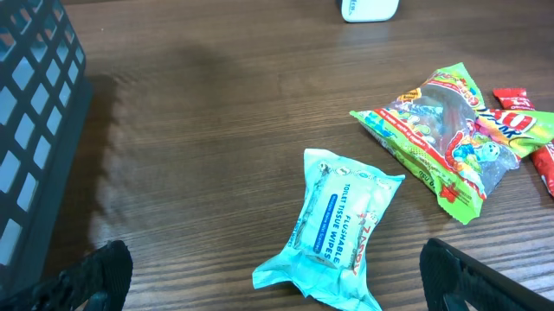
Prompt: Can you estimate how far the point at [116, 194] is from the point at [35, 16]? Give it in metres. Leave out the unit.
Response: 0.158

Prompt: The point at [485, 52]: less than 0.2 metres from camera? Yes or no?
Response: No

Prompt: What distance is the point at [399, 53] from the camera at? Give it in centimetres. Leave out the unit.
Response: 39.0

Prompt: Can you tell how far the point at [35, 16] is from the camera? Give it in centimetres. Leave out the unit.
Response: 22.4

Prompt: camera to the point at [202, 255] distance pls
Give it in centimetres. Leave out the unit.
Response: 21.6

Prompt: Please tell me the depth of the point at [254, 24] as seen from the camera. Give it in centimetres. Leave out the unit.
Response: 44.9

